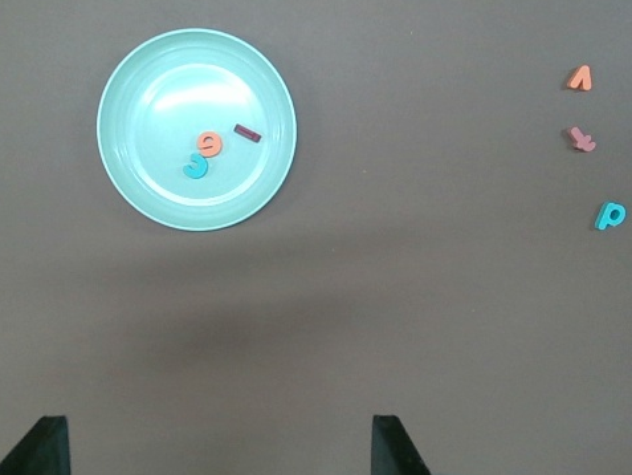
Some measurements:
1. Determine how far the end effector tips are from the plate at (195, 81).
A: 416 millimeters
B: 218 millimeters
A
